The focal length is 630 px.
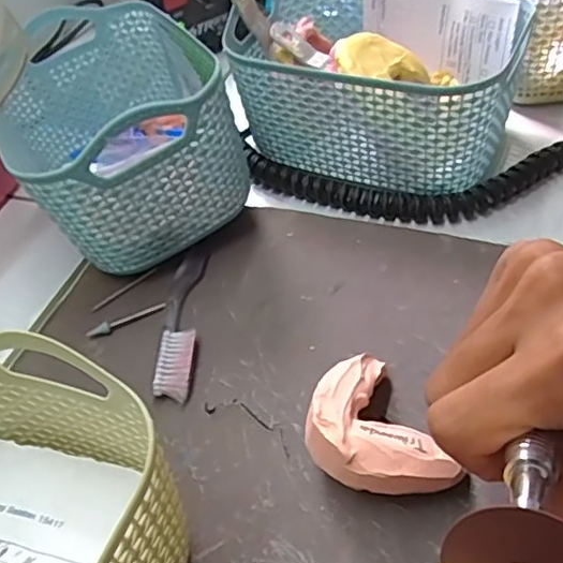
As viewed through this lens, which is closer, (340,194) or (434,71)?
(340,194)

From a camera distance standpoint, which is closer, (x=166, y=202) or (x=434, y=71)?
(x=166, y=202)

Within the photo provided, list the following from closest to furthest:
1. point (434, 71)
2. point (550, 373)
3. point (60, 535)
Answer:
point (550, 373)
point (60, 535)
point (434, 71)

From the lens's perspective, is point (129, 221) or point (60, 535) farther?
point (129, 221)

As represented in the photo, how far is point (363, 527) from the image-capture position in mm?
249

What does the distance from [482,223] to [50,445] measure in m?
0.253

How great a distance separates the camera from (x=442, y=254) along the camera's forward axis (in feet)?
1.130

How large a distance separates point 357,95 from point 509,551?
253mm

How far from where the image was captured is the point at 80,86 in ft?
1.415

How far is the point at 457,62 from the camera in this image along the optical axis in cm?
40.4

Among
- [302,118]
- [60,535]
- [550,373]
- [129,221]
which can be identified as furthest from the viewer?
[302,118]

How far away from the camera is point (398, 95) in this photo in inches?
12.65

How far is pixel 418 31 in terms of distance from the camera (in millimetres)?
411

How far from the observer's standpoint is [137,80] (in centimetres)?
44.1

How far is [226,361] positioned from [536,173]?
21.4 centimetres

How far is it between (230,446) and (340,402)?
0.059m

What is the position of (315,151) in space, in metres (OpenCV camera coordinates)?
(0.021, -0.078, 0.380)

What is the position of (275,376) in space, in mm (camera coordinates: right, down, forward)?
(-3, 46, 303)

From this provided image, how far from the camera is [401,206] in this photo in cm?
36.1

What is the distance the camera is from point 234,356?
12.36 inches

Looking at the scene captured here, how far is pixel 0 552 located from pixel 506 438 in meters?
0.174

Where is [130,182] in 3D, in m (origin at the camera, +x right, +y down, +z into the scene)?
(-0.073, -0.048, 0.308)

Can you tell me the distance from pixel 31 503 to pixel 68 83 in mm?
291
